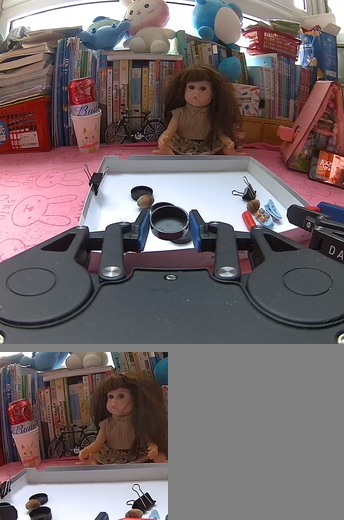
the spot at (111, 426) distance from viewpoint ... 20 inches.
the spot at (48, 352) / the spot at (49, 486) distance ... 17 inches.
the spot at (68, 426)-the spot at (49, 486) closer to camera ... The spot at (49, 486).
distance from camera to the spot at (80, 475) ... 16 inches.
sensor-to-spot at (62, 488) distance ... 15 inches.
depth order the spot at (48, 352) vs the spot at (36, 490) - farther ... The spot at (48, 352).
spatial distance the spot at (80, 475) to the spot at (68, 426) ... 10 inches.
